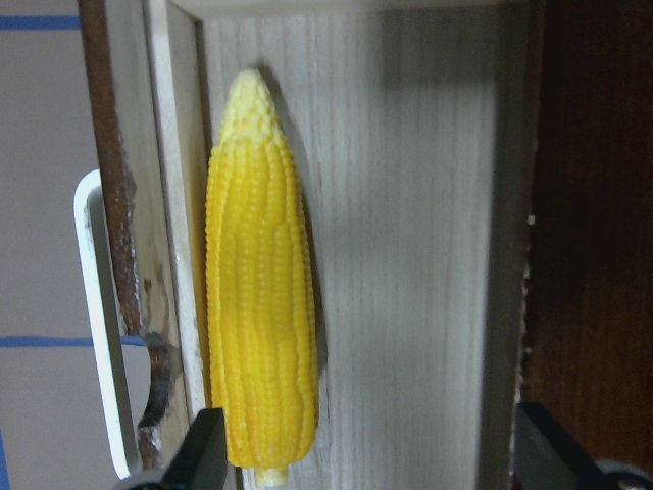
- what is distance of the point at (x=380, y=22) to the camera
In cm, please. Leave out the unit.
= 22.2
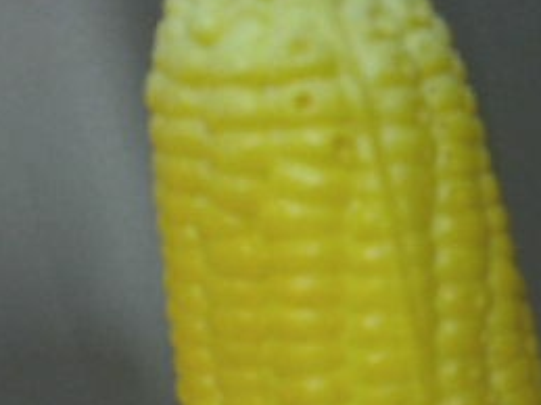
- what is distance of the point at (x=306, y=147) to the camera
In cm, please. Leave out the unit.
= 10.4
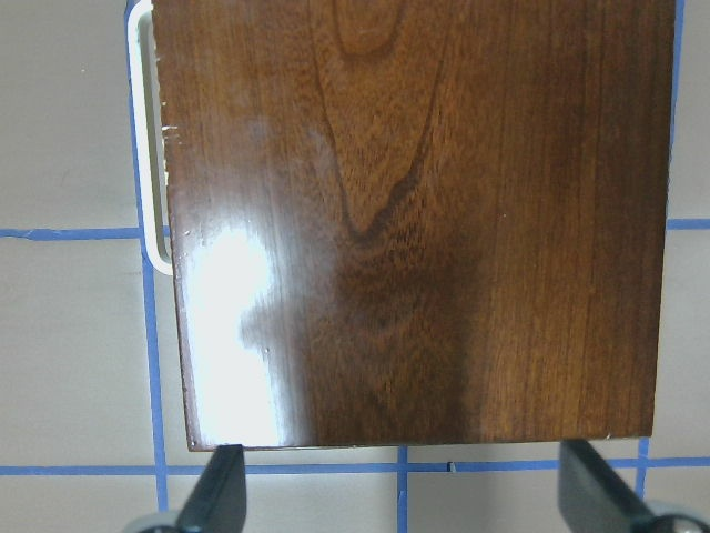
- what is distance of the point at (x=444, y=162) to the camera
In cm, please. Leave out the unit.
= 26.4
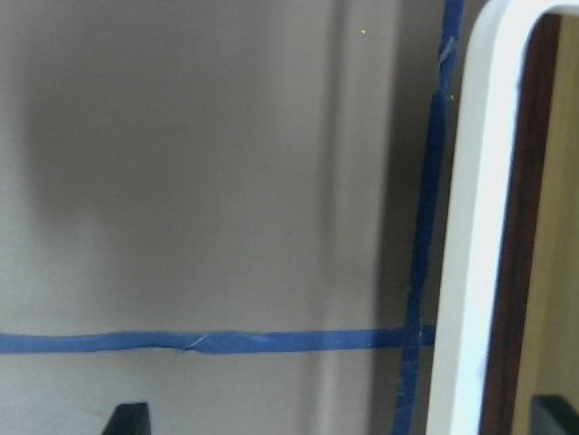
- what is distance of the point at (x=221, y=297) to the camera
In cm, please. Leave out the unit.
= 28.4
